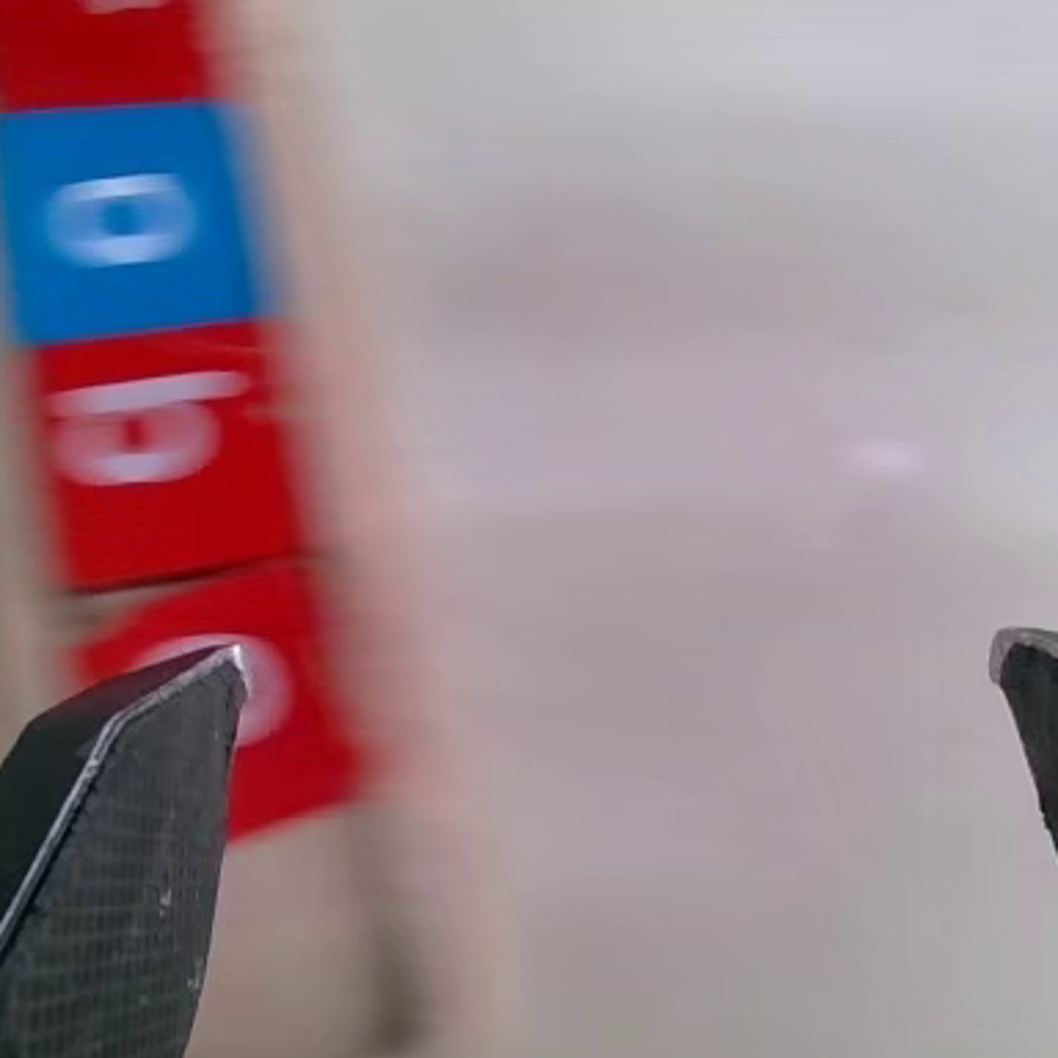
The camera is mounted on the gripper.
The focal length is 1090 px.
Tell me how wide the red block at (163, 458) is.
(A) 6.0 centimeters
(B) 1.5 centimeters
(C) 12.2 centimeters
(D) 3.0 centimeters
(D) 3.0 centimeters

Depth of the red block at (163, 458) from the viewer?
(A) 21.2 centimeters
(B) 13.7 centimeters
(B) 13.7 centimeters

